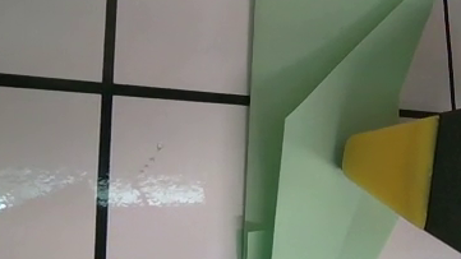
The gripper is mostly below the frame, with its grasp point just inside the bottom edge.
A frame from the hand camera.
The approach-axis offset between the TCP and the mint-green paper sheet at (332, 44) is 14 centimeters.
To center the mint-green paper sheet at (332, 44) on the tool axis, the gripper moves 5 centimeters to the right and 2 centimeters down.
